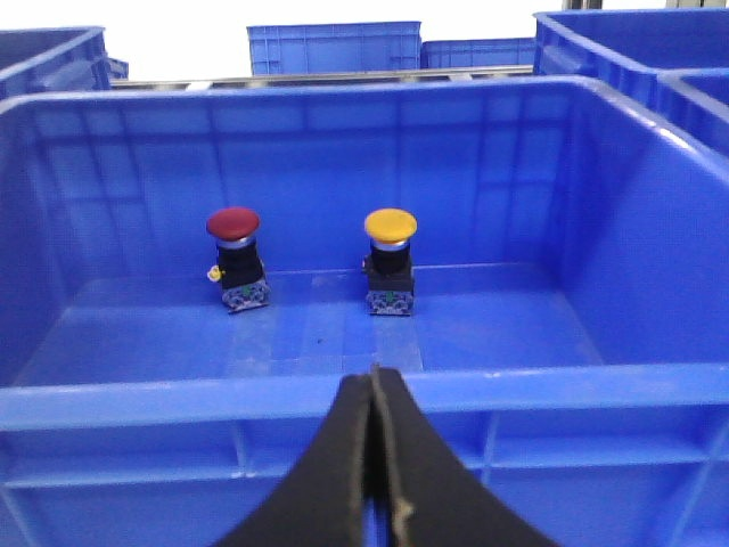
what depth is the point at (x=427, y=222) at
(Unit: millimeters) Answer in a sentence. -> Seen from the camera, the point at (x=427, y=222) lies at a depth of 427 mm.
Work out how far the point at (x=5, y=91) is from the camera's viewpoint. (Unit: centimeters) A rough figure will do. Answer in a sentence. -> The estimated depth of the point at (x=5, y=91) from the camera is 43 cm.
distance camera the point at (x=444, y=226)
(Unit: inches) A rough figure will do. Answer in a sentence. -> The point at (x=444, y=226) lies at roughly 17 in from the camera.
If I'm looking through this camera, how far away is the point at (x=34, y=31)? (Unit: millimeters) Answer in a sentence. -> In camera coordinates, the point at (x=34, y=31) has a depth of 602 mm.
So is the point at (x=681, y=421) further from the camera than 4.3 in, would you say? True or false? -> true
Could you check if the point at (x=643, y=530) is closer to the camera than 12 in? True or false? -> true
